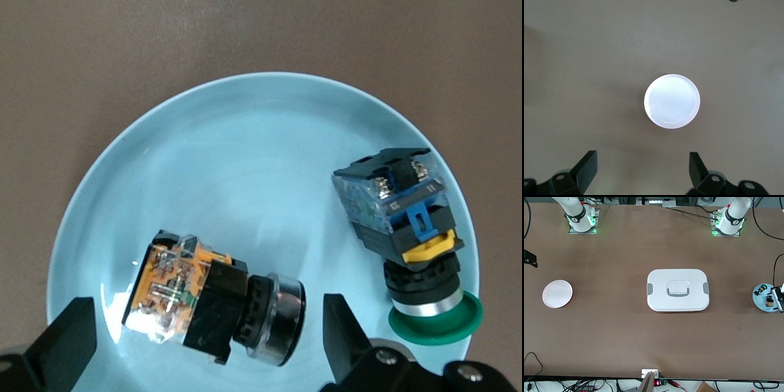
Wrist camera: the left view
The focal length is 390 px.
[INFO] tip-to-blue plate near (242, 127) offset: 0.5 inches to the right, 2.9 inches up and 0.7 inches forward
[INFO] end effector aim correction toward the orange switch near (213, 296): 0.1 inches to the right and 0.5 inches up
